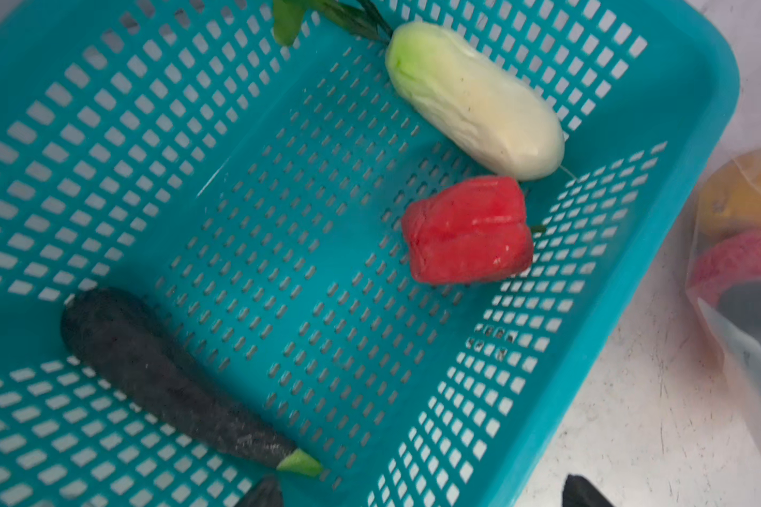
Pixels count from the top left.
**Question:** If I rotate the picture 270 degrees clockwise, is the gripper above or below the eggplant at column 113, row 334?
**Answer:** Above

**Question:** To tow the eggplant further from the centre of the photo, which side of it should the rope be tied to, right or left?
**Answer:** Left

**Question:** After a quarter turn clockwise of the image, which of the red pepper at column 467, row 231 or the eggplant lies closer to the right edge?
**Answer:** The red pepper

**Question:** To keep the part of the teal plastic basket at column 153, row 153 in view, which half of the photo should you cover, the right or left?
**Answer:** Right

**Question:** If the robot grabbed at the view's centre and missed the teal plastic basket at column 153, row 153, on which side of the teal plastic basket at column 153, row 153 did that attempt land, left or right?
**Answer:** Right

